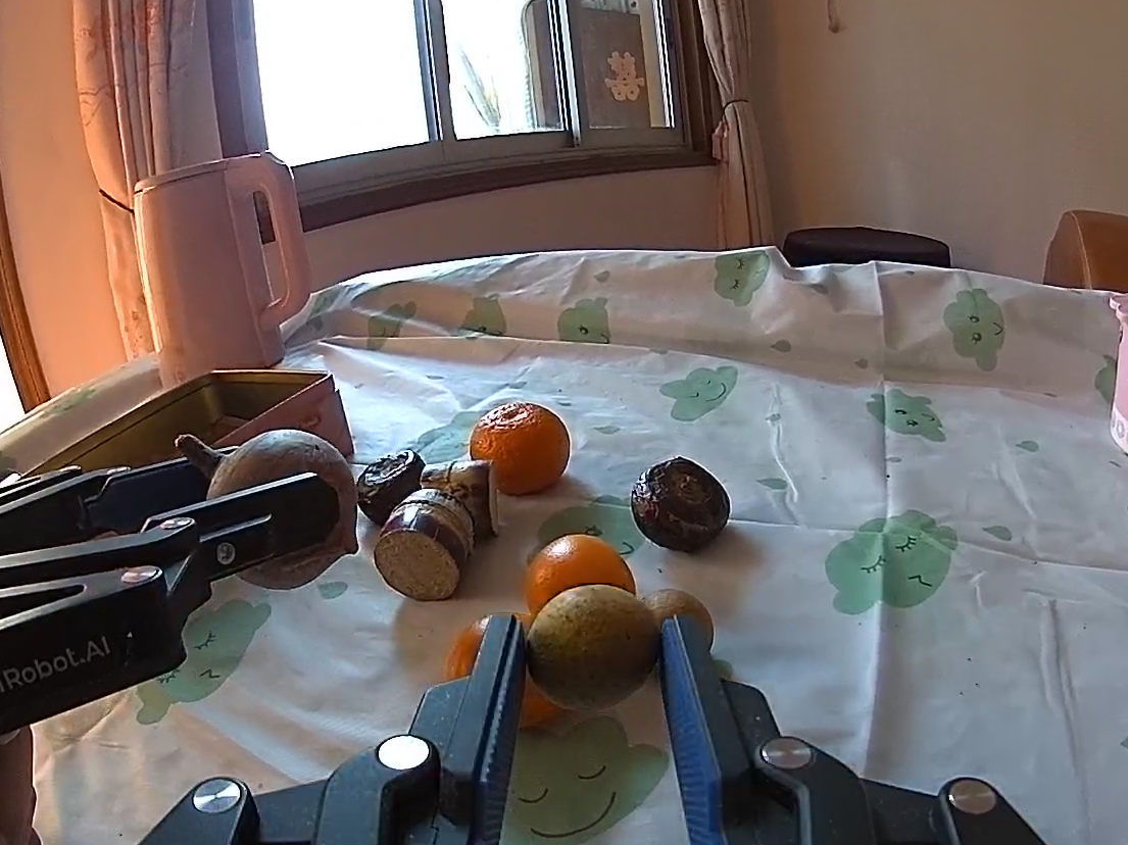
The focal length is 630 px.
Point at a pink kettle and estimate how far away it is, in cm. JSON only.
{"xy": [213, 307], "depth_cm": 49.4}
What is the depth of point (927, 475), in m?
0.260
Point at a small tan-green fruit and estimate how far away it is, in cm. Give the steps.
Location: (593, 639)
Endpoints: (593, 585), (593, 710)
Span in pixels = 710 - 585 = 125 px
True span ≈ 2.5 cm
Distance = focal length × true span / span in pixels = 630 × 2.5 / 125 = 12.6 cm
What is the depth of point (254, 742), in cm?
16.4
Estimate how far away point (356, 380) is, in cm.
46.5
